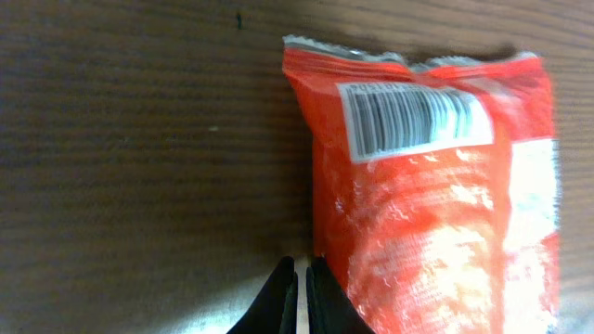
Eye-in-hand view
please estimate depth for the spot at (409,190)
3.8 inches.
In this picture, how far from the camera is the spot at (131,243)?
3.3 inches.
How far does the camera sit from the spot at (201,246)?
3.6 inches.
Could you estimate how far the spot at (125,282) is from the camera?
3.3 inches.
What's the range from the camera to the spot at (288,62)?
3.6 inches.
